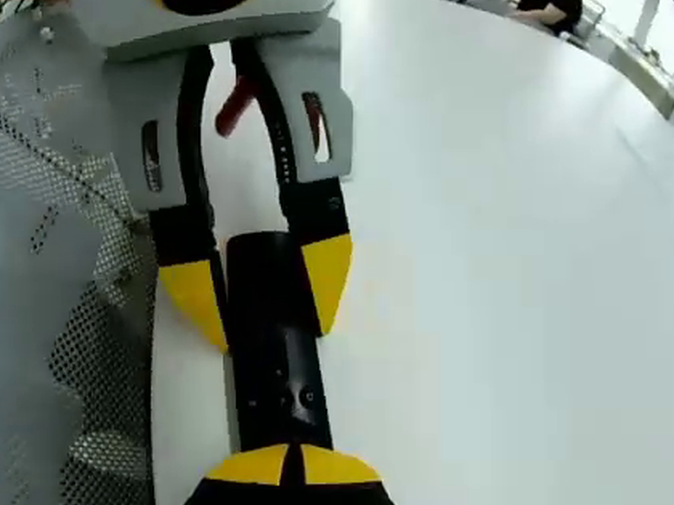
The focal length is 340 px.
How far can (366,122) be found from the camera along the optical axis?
255 millimetres

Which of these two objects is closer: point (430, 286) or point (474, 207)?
point (430, 286)

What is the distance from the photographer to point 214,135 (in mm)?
233

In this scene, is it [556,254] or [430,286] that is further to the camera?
[556,254]

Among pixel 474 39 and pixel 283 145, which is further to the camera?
pixel 474 39

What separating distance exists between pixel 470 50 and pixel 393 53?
5.71 inches

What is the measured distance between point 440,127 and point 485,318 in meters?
0.166

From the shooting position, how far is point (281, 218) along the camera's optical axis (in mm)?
195

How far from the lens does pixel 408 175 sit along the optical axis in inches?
8.90

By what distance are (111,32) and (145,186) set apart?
61mm

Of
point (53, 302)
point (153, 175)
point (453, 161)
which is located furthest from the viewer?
point (453, 161)

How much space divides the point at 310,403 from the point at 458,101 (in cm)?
29.6

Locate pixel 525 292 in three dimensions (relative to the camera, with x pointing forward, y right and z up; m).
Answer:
(0.186, 0.118, -0.022)

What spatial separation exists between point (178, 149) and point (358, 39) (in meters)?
0.341

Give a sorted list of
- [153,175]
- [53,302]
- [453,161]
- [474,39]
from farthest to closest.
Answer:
[474,39] → [453,161] → [53,302] → [153,175]

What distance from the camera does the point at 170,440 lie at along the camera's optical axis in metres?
0.122

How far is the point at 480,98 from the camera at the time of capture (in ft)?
1.004

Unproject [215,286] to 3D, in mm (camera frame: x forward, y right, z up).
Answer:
(130, -49, -13)

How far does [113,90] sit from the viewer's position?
9.7cm

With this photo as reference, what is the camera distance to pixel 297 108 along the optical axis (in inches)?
4.71

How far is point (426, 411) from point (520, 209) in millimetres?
163

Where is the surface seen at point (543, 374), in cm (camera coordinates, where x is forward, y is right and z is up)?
(15.9, 12.0, -6.5)

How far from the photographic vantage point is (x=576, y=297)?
189 mm
